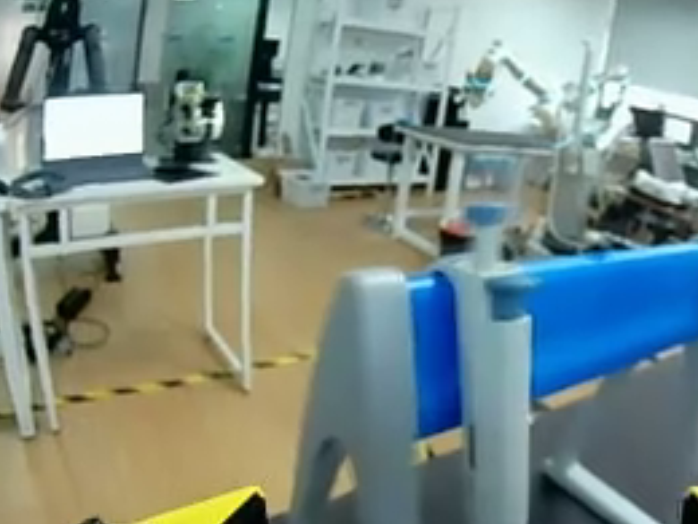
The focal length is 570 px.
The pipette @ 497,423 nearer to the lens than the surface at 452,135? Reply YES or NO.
YES
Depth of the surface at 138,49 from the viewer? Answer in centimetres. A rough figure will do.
512
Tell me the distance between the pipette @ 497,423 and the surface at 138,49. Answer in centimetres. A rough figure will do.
578
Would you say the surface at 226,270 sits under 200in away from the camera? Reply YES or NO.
YES
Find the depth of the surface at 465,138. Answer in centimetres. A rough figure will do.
343
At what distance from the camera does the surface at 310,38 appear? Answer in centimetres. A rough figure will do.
464
